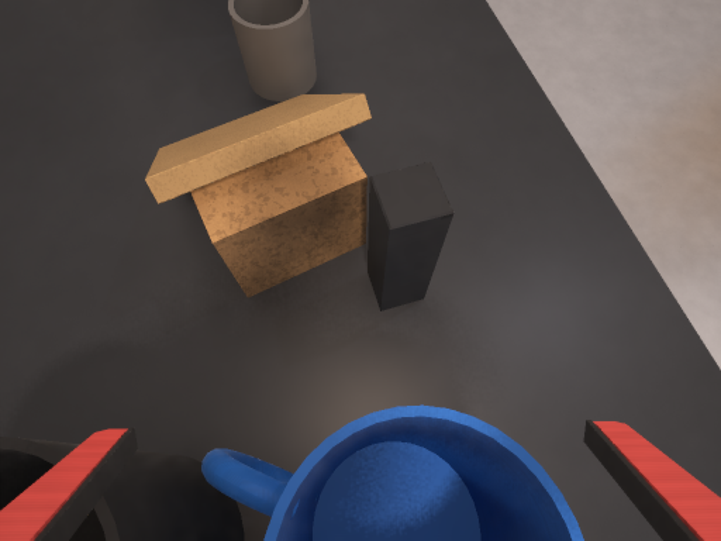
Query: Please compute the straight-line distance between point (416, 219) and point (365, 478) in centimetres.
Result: 13
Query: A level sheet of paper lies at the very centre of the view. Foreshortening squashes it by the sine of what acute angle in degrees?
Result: 65
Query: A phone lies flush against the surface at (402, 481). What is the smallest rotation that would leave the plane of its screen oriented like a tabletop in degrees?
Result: 0
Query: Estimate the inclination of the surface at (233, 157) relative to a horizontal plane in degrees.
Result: 49
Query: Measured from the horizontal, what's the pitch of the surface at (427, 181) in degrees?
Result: 0
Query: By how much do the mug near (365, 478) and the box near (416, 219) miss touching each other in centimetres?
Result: 7
